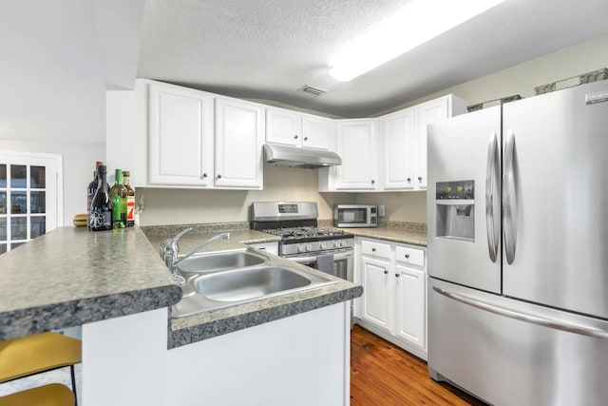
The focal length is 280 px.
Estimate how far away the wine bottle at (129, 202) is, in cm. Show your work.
Edges: (127, 170), (132, 226)
Real span ≈ 31.7 cm
Span in the image = sqrt((132 - 127)^2 + (226 - 170)^2) = 56 px
Depth = focal length * real span / span in the image = 280 * 31.7 / 56 = 158.5 cm
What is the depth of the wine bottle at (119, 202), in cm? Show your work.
Edges: (117, 168), (120, 228)
Real span ≈ 32.3 cm
Span in the image = sqrt((120 - 117)^2 + (228 - 168)^2) = 60 px
Depth = focal length * real span / span in the image = 280 * 32.3 / 60 = 150.7 cm
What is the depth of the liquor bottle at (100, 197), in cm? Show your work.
Edges: (100, 163), (100, 230)
Real span ≈ 34.3 cm
Span in the image = 230 - 163 = 67 px
Depth = focal length * real span / span in the image = 280 * 34.3 / 67 = 143.3 cm
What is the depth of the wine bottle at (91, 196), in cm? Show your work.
Edges: (100, 161), (87, 226)
Real span ≈ 34.5 cm
Span in the image = sqrt((100 - 87)^2 + (226 - 161)^2) = 66 px
Depth = focal length * real span / span in the image = 280 * 34.5 / 66 = 146.4 cm
